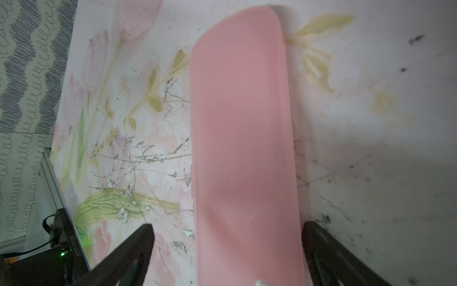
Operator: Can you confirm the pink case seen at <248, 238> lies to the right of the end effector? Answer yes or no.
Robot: Yes
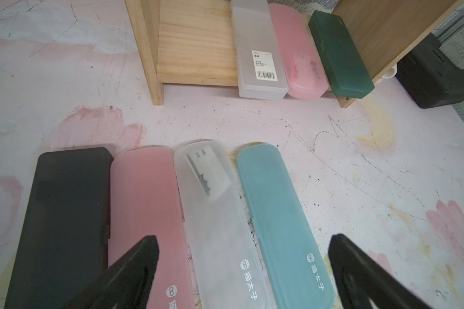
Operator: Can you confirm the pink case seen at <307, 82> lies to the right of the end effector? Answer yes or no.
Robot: Yes
